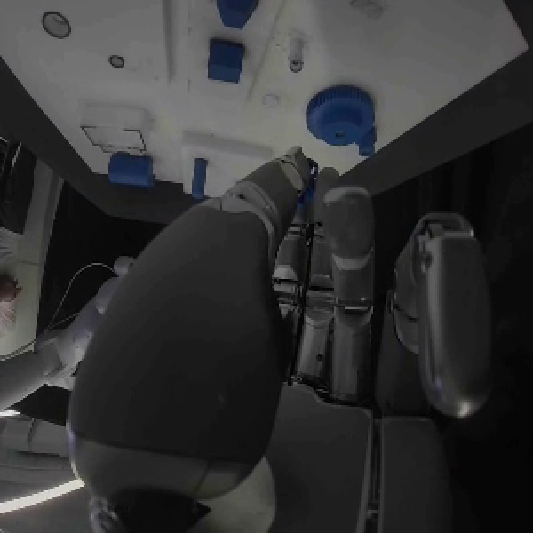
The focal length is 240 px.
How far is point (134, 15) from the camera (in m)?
0.12
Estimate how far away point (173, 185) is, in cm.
48.0
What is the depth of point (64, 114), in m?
0.23
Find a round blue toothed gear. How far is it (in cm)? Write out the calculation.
Position in the image: (338, 114)
Endpoints: (340, 86), (340, 144)
Apparent size = 144 - 86 = 58 px
Real size ~ 4.7 cm
Distance = focal length * real size / apparent size = 240 * 4.7 / 58 = 19.4 cm
